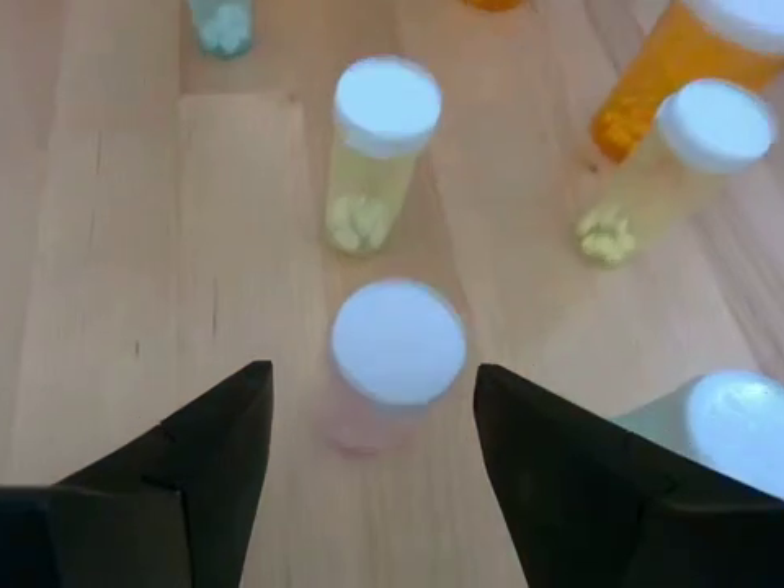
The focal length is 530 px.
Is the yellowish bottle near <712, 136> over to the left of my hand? Nope
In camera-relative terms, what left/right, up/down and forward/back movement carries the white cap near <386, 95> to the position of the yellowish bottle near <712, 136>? 8.7 cm to the right; 0.8 cm down; 0.7 cm forward
